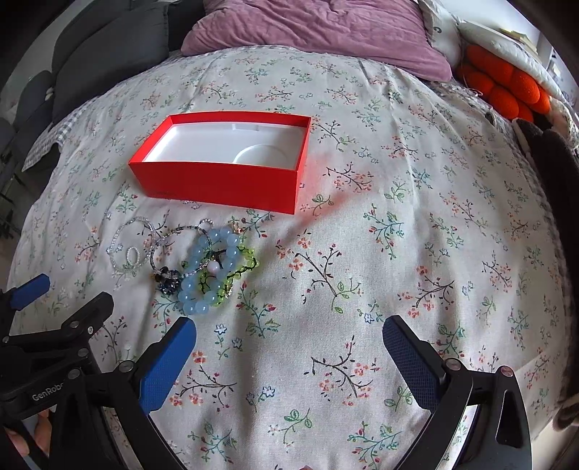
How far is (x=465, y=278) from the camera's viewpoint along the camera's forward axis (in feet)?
0.58

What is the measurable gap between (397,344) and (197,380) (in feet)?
0.48

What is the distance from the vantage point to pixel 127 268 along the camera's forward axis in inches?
7.28

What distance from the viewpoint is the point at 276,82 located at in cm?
30.6

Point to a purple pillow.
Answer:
(318, 32)

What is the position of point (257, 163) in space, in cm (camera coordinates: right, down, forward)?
(-3.2, -8.7, 20.0)

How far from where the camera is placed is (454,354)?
0.14m

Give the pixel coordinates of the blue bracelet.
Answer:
[206,271]

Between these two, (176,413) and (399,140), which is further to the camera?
(399,140)

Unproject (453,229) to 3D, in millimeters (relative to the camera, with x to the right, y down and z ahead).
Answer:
(184, -28, 203)

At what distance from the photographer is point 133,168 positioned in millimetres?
179

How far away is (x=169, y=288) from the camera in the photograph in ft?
0.57

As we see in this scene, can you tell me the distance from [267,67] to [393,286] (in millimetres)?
426

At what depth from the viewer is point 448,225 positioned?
0.677ft

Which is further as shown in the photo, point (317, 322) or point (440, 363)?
point (317, 322)

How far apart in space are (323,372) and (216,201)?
186 mm

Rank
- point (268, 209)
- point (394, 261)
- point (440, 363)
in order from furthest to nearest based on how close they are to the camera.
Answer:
point (268, 209)
point (394, 261)
point (440, 363)

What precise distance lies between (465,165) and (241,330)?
0.39 m

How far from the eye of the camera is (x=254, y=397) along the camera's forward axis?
0.14 meters
